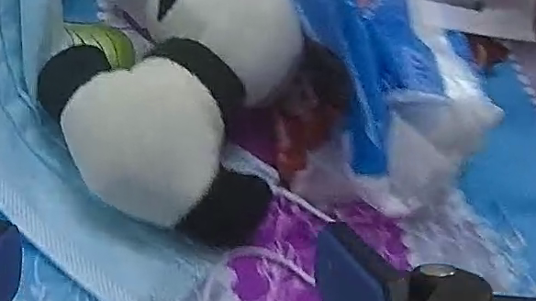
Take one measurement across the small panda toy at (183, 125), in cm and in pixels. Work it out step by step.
Actual size: about 9.6 cm
Edges: (89, 188), (305, 45)
Apparent size = sqrt((305 - 89)^2 + (188 - 45)^2) = 259 px
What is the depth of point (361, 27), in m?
0.244
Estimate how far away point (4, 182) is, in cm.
24.5
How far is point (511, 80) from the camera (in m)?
0.348
